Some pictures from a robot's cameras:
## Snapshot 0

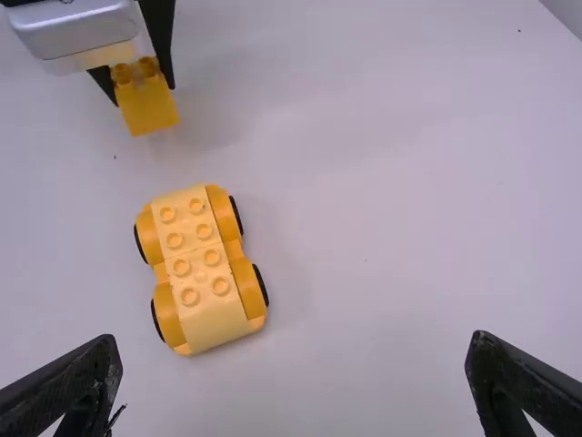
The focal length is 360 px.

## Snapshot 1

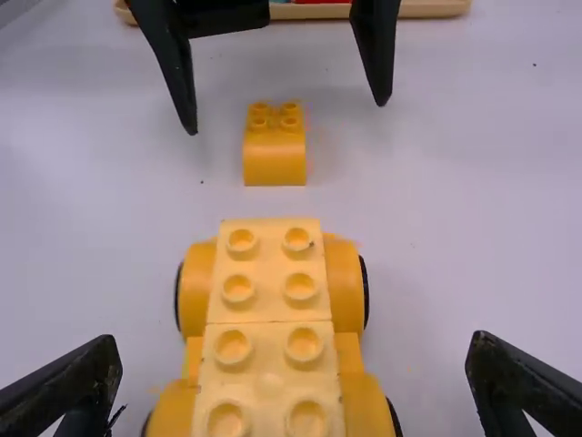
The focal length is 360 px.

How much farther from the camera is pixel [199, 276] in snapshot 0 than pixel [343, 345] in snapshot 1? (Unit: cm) 8.2 cm
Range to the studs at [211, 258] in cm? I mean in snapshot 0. 18.8 cm
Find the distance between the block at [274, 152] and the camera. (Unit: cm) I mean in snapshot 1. 17.5 cm
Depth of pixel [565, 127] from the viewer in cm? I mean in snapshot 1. 22.0 cm
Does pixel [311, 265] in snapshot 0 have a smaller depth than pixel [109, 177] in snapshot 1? no
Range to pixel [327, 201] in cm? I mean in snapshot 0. 25.1 cm
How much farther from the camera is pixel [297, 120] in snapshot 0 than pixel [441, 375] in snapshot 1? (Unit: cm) 16.4 cm
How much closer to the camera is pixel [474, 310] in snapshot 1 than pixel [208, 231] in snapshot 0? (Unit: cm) 6.3 cm
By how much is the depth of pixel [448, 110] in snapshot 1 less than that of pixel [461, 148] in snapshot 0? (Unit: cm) 4.4 cm
